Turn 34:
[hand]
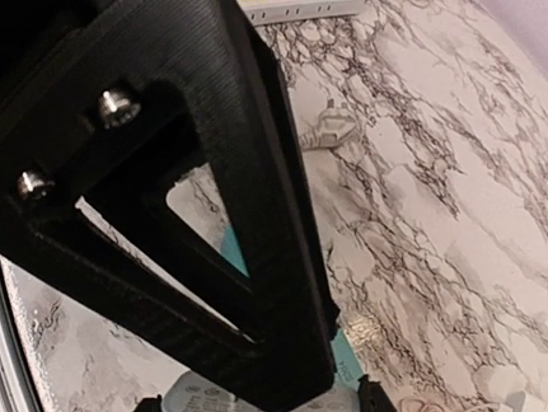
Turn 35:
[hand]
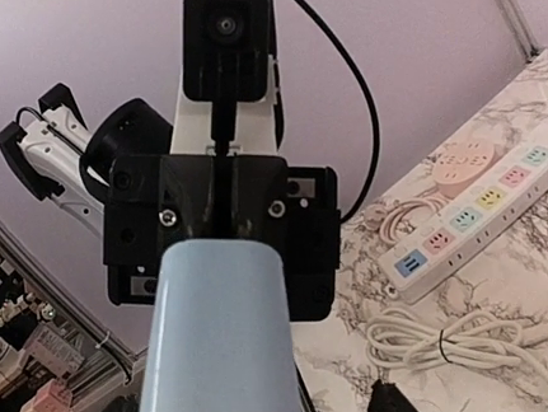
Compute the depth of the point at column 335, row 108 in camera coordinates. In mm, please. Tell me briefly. Somewhere near 742 millimeters.
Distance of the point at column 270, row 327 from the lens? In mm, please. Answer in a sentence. Its depth is about 77 millimeters.
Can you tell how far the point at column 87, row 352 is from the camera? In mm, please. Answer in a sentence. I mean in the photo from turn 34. Its depth is about 277 millimeters.
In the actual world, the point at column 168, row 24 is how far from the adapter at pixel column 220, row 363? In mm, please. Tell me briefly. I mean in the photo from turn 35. Just about 678 millimeters.
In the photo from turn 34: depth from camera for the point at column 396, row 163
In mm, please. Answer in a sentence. Its depth is about 408 millimeters.
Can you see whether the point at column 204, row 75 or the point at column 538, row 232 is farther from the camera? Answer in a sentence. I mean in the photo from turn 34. The point at column 538, row 232 is further away.
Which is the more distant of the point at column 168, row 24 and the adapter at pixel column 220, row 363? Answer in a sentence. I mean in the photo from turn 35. The point at column 168, row 24 is the more distant one.
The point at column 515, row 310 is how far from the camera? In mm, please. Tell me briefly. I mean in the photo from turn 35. 379 millimeters from the camera.
